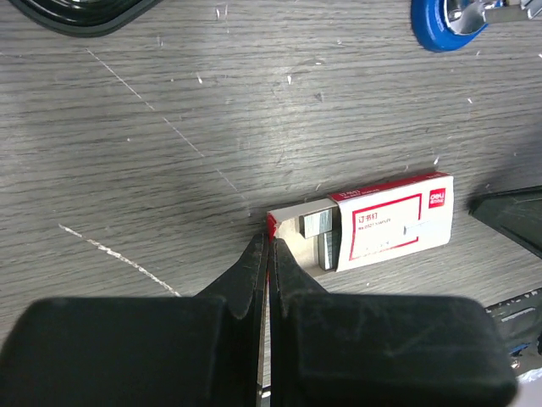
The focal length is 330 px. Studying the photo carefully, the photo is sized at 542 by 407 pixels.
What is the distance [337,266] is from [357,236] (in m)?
0.018

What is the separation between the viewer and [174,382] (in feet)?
0.095

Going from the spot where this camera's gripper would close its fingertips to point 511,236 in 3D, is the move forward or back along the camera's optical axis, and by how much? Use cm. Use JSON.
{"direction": "forward", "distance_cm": 3.3}

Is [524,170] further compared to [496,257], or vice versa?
[496,257]

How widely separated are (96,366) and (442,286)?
237 millimetres

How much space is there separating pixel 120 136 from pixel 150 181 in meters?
0.019

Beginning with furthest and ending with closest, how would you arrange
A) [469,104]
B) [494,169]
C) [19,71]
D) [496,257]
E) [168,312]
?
[496,257], [494,169], [469,104], [19,71], [168,312]

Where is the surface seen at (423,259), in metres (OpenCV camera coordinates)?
(0.094, 0.034, 0.204)

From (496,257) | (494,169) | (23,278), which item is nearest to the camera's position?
(23,278)

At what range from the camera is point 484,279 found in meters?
0.238

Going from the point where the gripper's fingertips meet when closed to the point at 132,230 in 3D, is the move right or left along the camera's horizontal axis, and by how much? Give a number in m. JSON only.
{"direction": "left", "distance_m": 0.053}

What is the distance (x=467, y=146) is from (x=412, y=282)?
0.290 feet

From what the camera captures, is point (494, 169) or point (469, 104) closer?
point (469, 104)

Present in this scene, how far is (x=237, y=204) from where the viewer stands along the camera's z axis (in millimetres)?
143

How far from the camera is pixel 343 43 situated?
13.1 cm

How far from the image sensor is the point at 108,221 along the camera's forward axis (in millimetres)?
126

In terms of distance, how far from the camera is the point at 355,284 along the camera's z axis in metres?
0.190

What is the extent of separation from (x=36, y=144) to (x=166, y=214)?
0.049 m

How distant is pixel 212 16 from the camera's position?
111 millimetres

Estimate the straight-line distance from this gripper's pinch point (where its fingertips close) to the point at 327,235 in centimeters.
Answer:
2.8

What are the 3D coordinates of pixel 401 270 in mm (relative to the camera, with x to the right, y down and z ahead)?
(79, 40, 201)

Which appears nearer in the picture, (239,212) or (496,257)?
(239,212)

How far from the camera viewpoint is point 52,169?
11.2cm

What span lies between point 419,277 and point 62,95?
209 millimetres

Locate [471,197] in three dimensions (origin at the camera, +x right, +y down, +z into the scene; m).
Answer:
(0.119, -0.004, 0.196)

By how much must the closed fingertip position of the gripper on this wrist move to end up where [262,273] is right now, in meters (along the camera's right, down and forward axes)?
(0.000, 0.003, -0.050)

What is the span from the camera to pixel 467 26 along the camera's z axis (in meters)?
0.136
